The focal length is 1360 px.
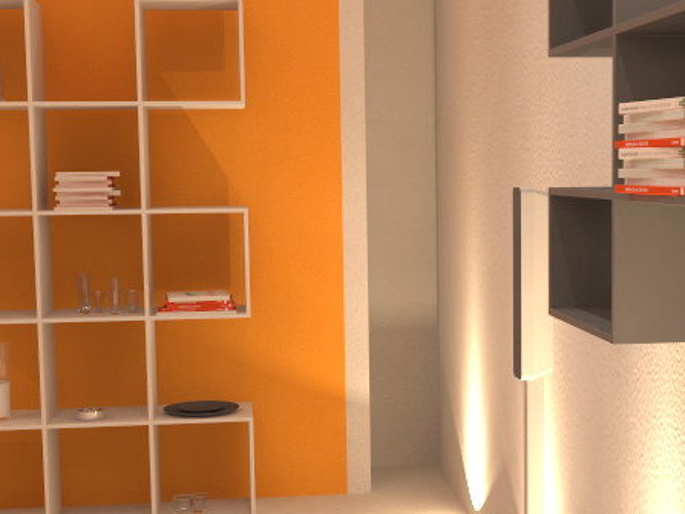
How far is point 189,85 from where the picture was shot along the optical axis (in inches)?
218

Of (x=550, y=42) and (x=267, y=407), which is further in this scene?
(x=267, y=407)

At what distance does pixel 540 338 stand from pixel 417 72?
10.3 feet

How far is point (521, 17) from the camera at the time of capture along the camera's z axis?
4181mm

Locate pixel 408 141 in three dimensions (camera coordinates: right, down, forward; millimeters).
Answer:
(298, -514, 6119)

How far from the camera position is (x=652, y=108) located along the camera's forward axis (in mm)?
2055

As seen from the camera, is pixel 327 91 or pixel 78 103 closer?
pixel 78 103

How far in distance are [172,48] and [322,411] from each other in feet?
5.23

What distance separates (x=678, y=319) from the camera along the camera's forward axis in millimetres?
2330

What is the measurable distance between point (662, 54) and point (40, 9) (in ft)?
11.8

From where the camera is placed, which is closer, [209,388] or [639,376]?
[639,376]

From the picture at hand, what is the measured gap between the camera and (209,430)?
562 cm

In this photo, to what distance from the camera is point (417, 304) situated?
6171mm

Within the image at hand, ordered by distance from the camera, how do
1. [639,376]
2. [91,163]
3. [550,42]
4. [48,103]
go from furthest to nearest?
1. [91,163]
2. [48,103]
3. [639,376]
4. [550,42]

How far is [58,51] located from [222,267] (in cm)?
106

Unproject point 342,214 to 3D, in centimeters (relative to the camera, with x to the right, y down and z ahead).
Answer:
(0, -18, 561)

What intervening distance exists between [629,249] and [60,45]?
3.64 m

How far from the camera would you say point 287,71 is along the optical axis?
5.56 metres

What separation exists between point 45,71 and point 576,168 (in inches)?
105

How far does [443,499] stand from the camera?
18.2 feet

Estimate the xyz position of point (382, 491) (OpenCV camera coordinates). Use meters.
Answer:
(0.17, 0.99, 5.71)

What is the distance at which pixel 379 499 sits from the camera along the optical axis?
5581mm

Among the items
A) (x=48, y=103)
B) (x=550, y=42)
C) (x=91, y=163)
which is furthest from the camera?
(x=91, y=163)
